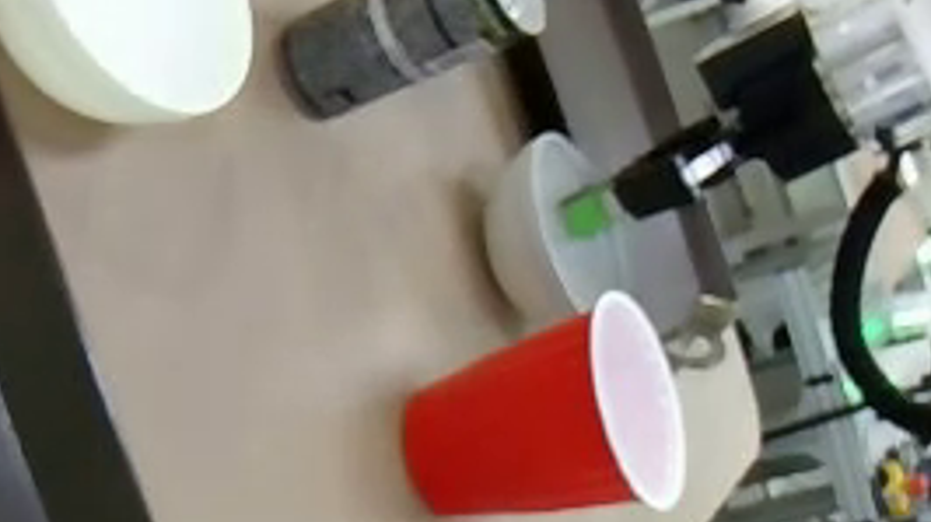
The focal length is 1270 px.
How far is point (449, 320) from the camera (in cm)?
64.9
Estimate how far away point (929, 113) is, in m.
0.60
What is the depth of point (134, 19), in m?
0.40
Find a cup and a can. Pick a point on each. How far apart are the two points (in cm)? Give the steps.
Cup: pixel (561, 422), depth: about 52.0 cm
Can: pixel (453, 1), depth: about 51.1 cm
Difference across the image: about 18.3 cm
Depth difference = 52.0 - 51.1 = 0.9 cm
Distance = sqrt(difference across the image^2 + depth difference^2) = sqrt(18.3^2 + 0.9^2) = 18.3 cm
